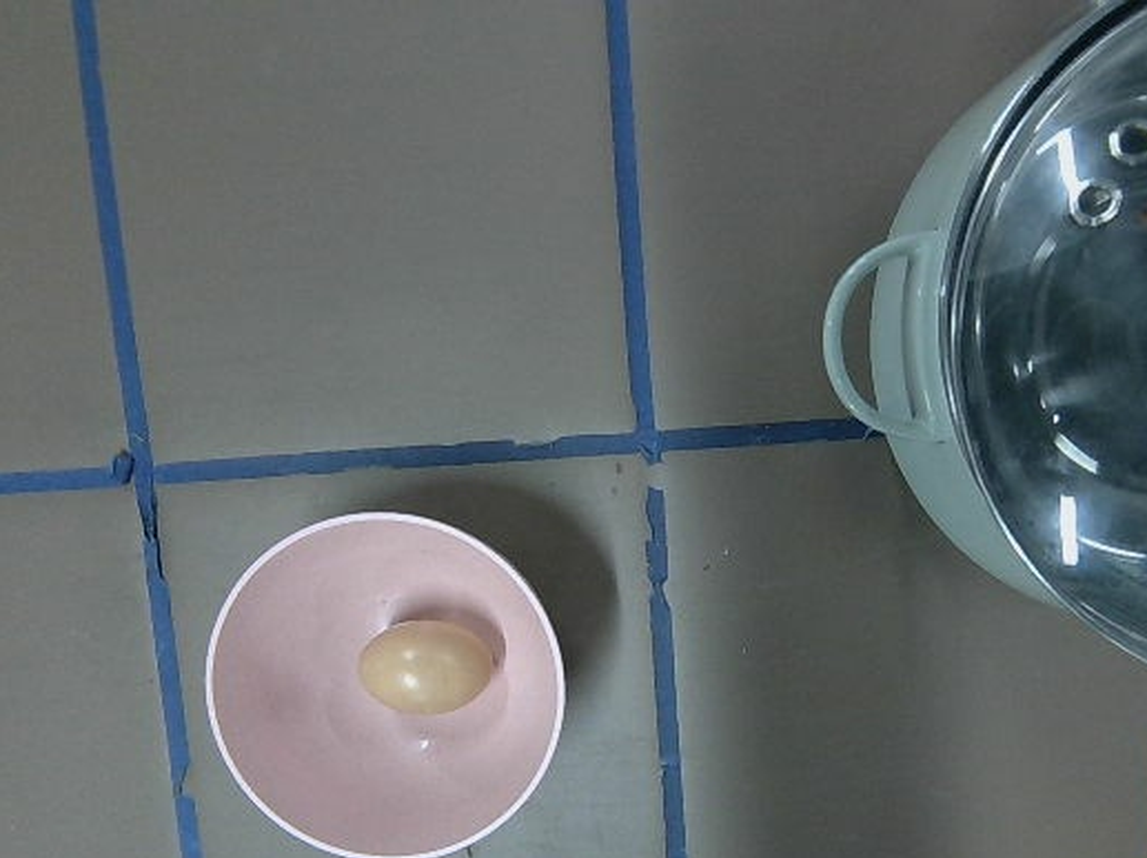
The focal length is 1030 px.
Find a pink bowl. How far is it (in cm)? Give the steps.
Position in the image: (369, 781)
Edges: (207, 687), (564, 687)
Apparent size = 564 - 207 = 357 px
Physical size ≈ 14.7 cm
Distance = focal length · physical size / apparent size = 1030 · 14.7 / 357 = 42.4 cm
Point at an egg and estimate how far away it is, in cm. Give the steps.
Position in the image: (424, 666)
Edges: (358, 667), (493, 667)
Apparent size = 493 - 358 = 135 px
Physical size ≈ 5.9 cm
Distance = focal length · physical size / apparent size = 1030 · 5.9 / 135 = 45.0 cm
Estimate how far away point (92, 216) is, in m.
0.467
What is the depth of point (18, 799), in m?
0.504
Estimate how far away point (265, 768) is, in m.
0.440
